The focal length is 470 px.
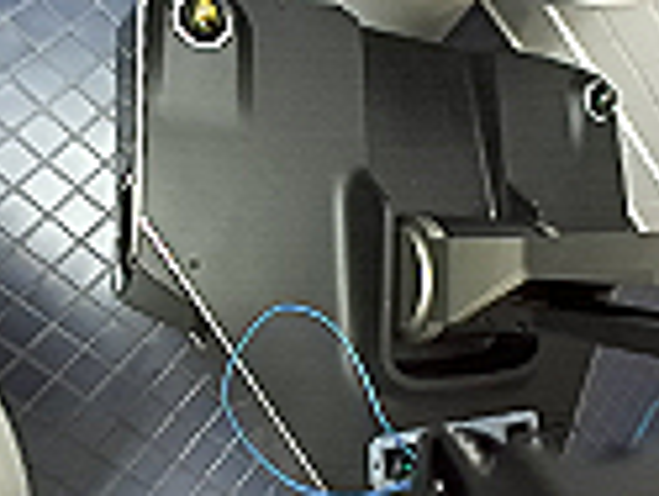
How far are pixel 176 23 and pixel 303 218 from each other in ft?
0.715

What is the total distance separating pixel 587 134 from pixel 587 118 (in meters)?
0.023

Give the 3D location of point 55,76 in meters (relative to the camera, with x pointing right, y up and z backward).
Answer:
(-0.318, 0.199, -0.573)

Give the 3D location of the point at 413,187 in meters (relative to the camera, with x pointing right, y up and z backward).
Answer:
(0.103, 0.073, -0.570)

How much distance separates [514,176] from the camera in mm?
588

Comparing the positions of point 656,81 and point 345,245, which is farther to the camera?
point 656,81

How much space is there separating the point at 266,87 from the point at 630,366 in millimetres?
1025

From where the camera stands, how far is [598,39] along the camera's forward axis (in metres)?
0.870

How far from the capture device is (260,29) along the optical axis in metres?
0.492

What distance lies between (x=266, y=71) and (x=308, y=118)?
0.062m

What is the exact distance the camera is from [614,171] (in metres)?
0.652

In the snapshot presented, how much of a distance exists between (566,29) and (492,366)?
70.8 centimetres

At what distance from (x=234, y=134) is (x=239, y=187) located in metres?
0.053

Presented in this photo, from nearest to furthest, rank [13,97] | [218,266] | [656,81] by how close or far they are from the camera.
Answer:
1. [218,266]
2. [13,97]
3. [656,81]

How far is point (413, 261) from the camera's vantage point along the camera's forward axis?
1.448ft

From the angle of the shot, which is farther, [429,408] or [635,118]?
[635,118]

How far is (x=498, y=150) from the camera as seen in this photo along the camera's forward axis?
1.969 feet

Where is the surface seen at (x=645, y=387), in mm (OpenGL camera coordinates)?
(753, -333, -1068)

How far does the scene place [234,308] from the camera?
16.95 inches

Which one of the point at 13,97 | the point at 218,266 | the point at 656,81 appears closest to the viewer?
the point at 218,266

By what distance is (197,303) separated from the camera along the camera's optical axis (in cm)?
42.1

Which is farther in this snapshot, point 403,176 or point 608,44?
point 608,44

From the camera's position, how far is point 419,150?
584mm
